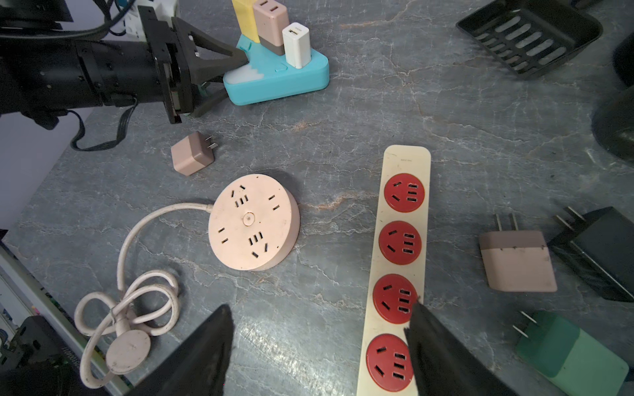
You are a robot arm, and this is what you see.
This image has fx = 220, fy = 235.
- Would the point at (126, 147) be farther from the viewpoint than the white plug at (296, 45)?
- Yes
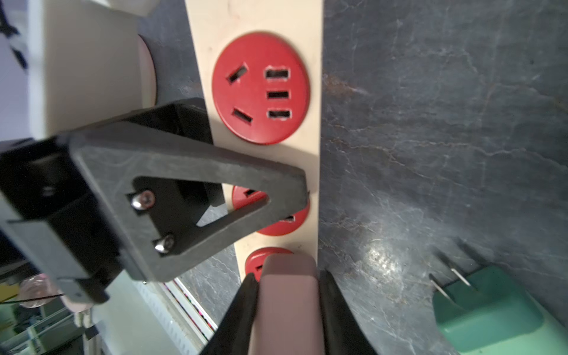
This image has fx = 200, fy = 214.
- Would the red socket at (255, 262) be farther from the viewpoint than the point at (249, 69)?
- Yes
